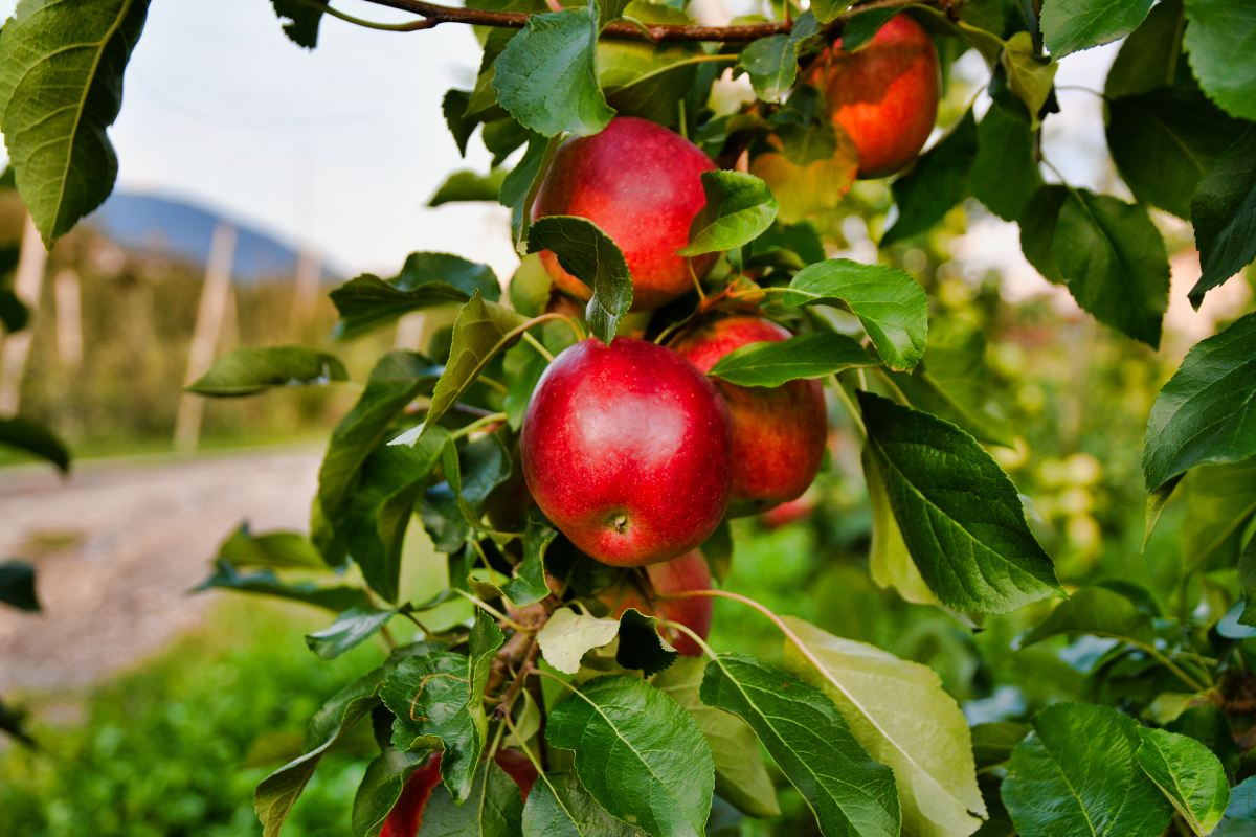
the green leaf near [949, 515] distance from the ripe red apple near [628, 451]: 4.3 in
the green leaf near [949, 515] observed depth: 17.5 in
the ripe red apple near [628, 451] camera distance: 17.4 in
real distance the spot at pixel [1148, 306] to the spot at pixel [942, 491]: 3.9 in
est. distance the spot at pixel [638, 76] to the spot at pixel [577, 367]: 4.1 in
